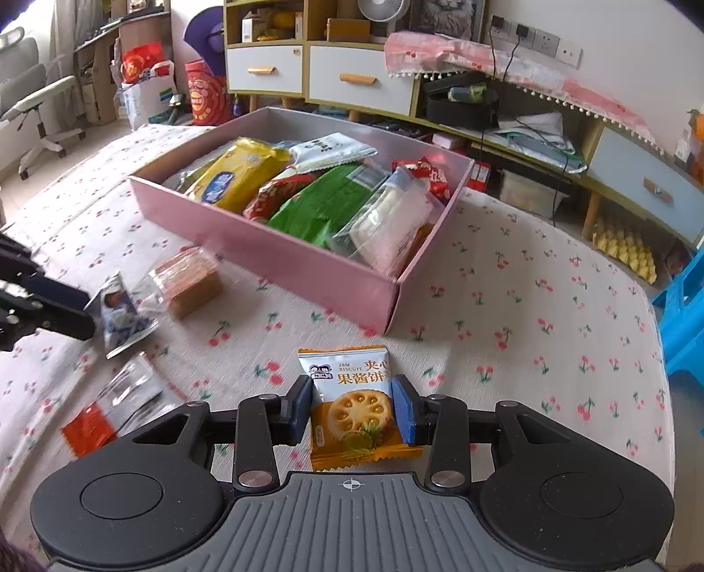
the orange jam biscuit packet at x=352, y=404 depth value (centimetres): 12.8
the spot at x=321, y=276 distance from lens (centimetres): 18.6
more distant: the spot at x=118, y=155 or the spot at x=354, y=83: spot at x=354, y=83
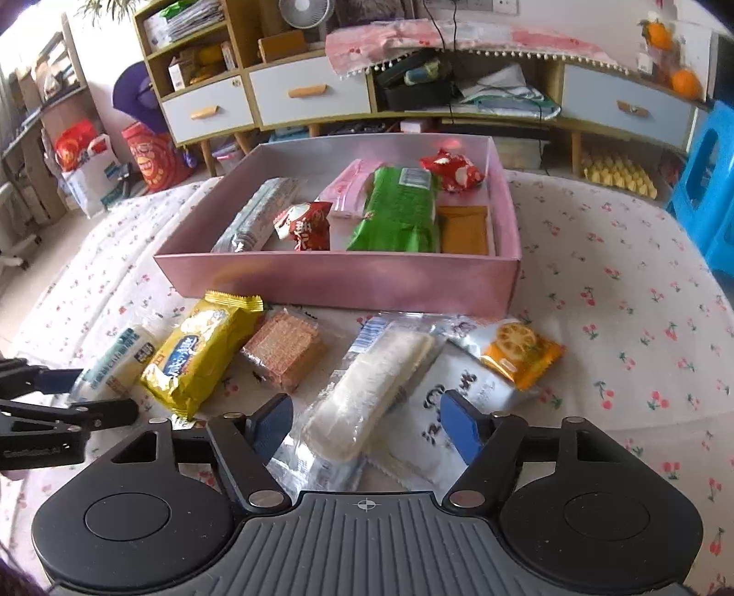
the spot at x=536, y=141 depth value (centimetres): 84.4
the white sachet at x=419, y=429 distance from lens (centimetres): 15.9
more distant: the spot at x=562, y=192 or the pink box at x=340, y=280: spot at x=562, y=192
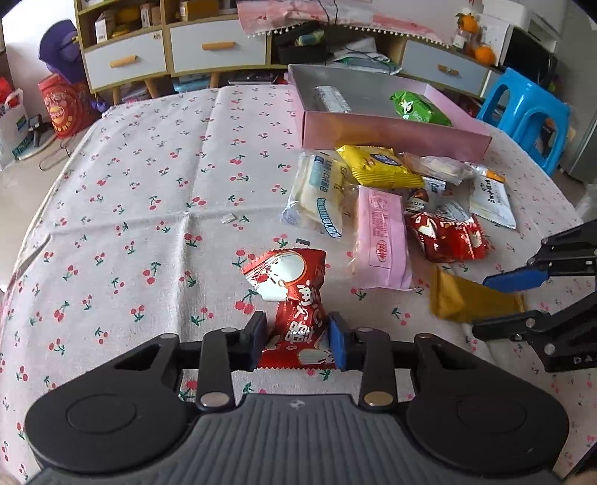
the cherry-print tablecloth at x=149, y=168 depth value (centimetres): 25.5
the long pink cardboard box at x=392, y=134 distance from lens (centimetres): 27.2
more distant: the pink flat packet at x=380, y=238 or the yellow foil packet at x=379, y=166: yellow foil packet
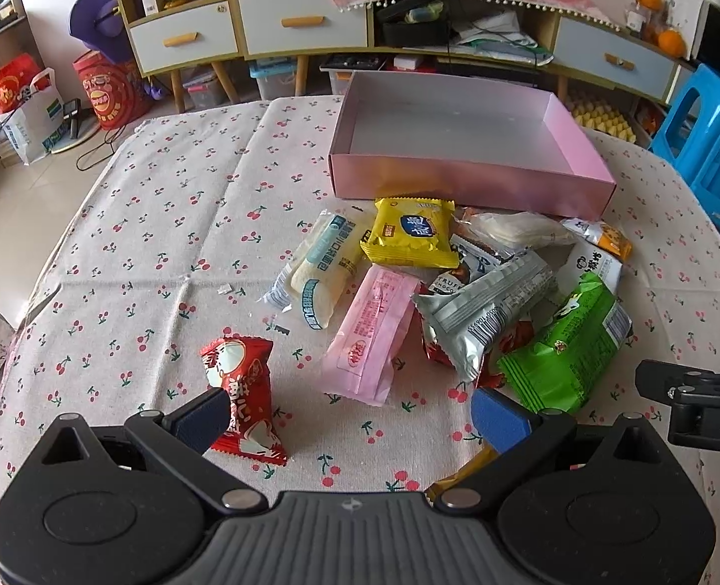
the red packet at x=244, y=389 depth value (centimetres): 18.5
the pink box at x=469, y=179 distance from lens (centimetres): 28.3
more distant: the yellow packet at x=411, y=234 or the cherry-print tablecloth at x=164, y=244: cherry-print tablecloth
